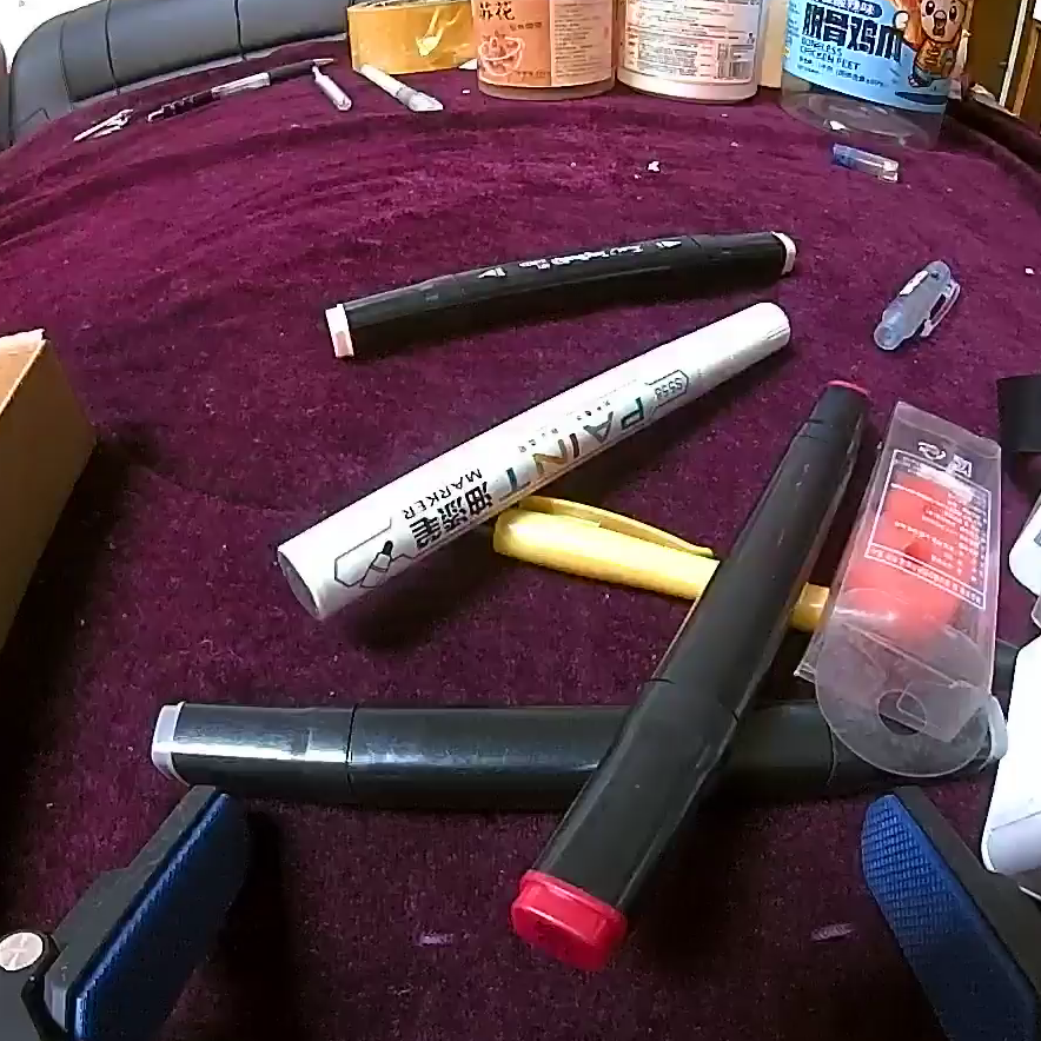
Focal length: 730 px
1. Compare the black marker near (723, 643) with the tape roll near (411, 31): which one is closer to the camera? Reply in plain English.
Closer: the black marker
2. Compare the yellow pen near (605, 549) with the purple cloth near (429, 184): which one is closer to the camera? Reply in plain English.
Closer: the yellow pen
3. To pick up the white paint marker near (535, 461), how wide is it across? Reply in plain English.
It measures about 1.4 centimeters.
